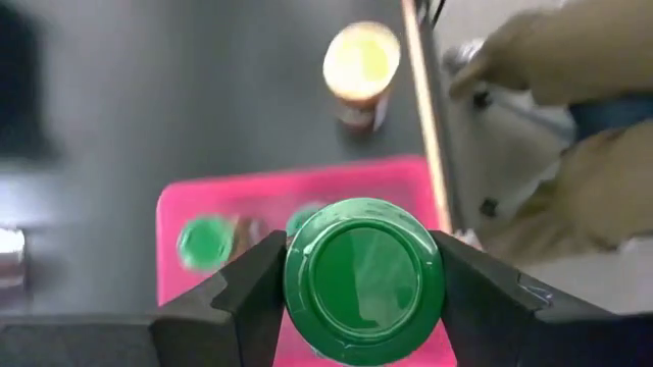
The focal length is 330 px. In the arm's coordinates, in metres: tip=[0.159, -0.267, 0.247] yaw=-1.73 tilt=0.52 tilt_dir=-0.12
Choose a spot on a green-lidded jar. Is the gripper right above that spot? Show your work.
Green-lidded jar: pixel (363, 275)
Where the gripper would land: (359, 244)
Gap right in the image ≈ 0.000 m
Gap up in the image ≈ -0.008 m
Image right, in the arm's axes = (cos(yaw), sin(yaw)) = (cos(-1.73), sin(-1.73)) = (-0.159, -0.987)
Image up, in the arm's axes = (-sin(yaw), cos(yaw)) = (0.987, -0.159)
Move = gap right × image right + gap up × image up = 0.000 × (-0.159, -0.987) + (-0.008) × (0.987, -0.159) = (-0.008, 0.001) m
Target = tip + move = (0.159, -0.267) + (-0.008, 0.001) = (0.151, -0.266) m
Distance to move = √((-0.008)² + 0.001²) = 0.008 m
Lined up (within 0.02 m)? 0.008 < 0.02, so yes
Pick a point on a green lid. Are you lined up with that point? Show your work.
Green lid: pixel (205, 241)
Where the gripper would land: (359, 244)
Gap right in the image ≈ -0.112 m
Gap up in the image ≈ 0.003 m
Image right, in the arm's axes = (cos(yaw), sin(yaw)) = (cos(-1.73), sin(-1.73)) = (-0.159, -0.987)
Image up, in the arm's axes = (-sin(yaw), cos(yaw)) = (0.987, -0.159)
Move = gap right × image right + gap up × image up = -0.112 × (-0.159, -0.987) + 0.003 × (0.987, -0.159) = (0.021, 0.110) m
Target = tip + move = (0.159, -0.267) + (0.021, 0.110) = (0.180, -0.157) m
Distance to move = √(0.021² + 0.110²) = 0.112 m
Lined up (within 0.02 m)? 0.112 ≥ 0.02, so no
